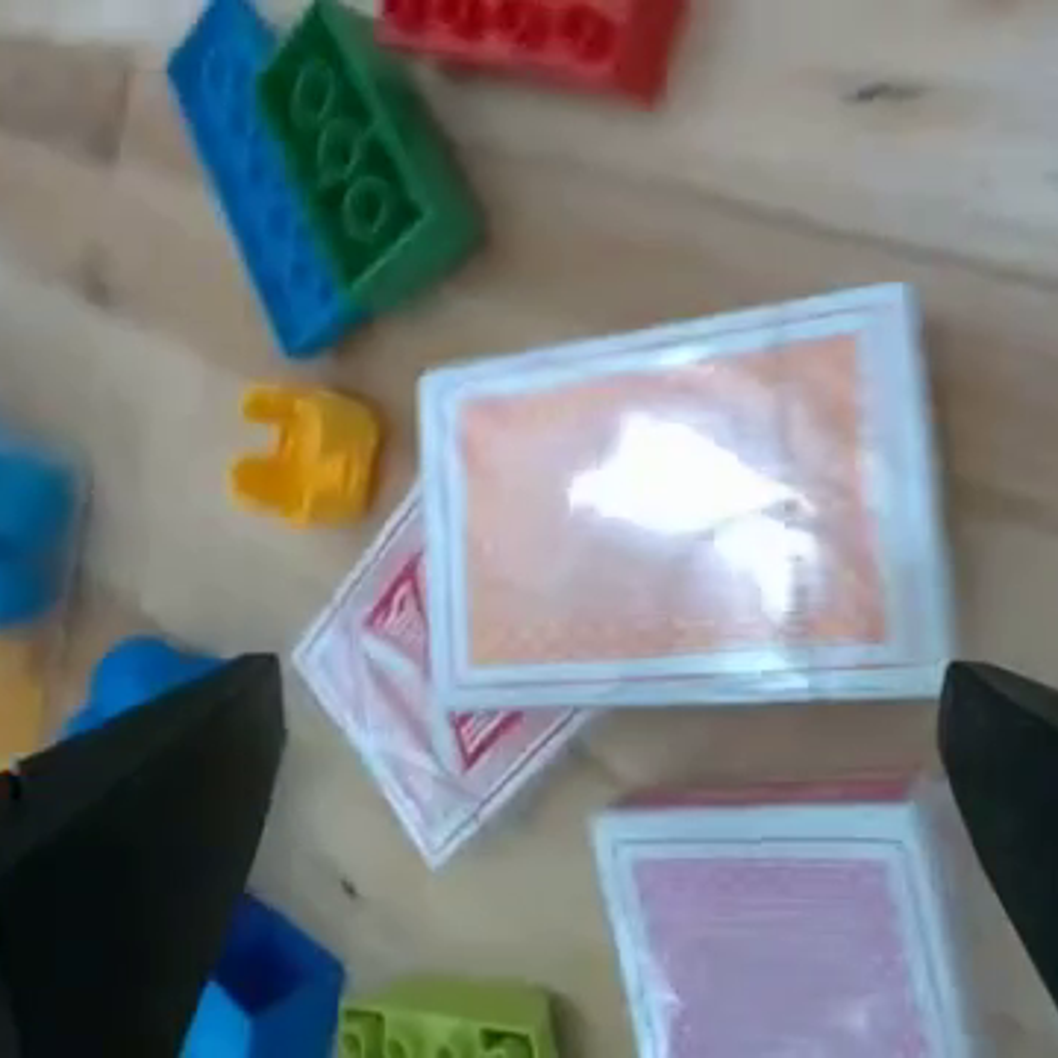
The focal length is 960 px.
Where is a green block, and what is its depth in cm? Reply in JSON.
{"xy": [380, 180], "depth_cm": 21.2}
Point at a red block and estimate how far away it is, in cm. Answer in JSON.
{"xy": [595, 45], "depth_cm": 18.2}
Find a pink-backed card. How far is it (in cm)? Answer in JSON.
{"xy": [771, 880], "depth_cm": 17.3}
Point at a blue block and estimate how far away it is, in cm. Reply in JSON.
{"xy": [227, 45], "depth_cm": 25.0}
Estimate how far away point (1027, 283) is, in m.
0.158
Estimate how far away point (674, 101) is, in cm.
19.2
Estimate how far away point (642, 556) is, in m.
0.163
